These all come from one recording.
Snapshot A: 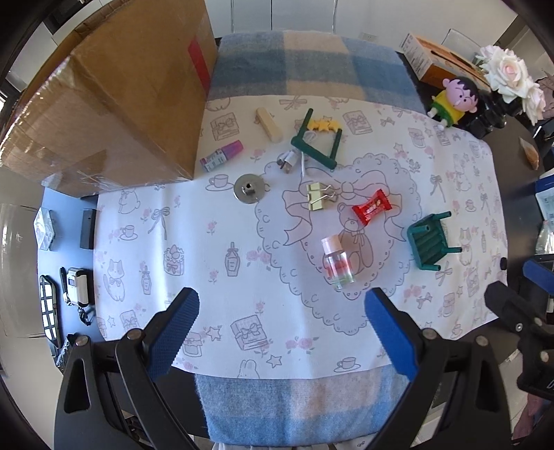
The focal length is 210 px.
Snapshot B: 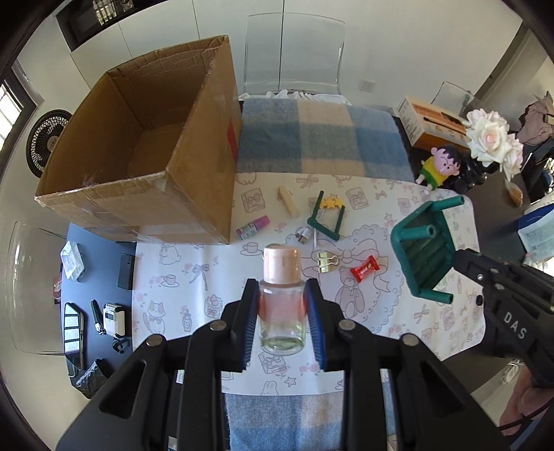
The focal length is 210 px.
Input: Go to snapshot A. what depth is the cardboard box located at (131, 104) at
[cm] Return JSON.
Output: {"answer_cm": 11.3}
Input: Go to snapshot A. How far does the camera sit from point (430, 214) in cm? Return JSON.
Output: {"answer_cm": 24.7}
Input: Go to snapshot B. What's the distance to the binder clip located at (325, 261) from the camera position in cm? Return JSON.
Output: {"answer_cm": 34.0}
